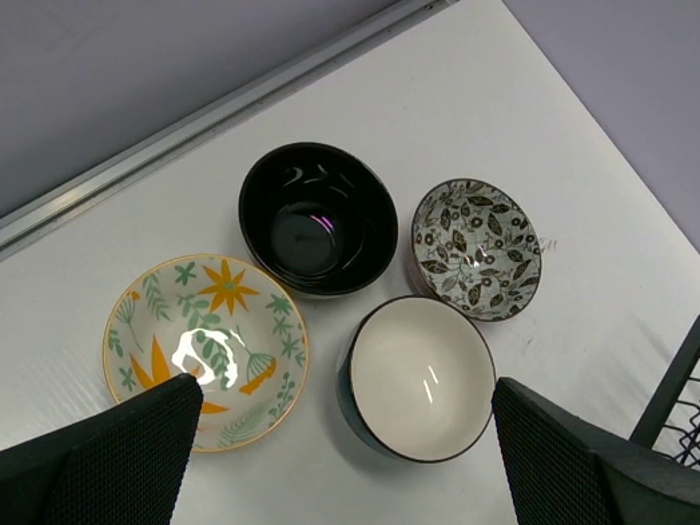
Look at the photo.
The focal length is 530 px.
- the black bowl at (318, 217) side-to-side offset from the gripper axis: Left 34 mm.
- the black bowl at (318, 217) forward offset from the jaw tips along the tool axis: 238 mm.
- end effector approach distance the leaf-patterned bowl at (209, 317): 148 mm.
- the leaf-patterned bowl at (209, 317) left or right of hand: Left.
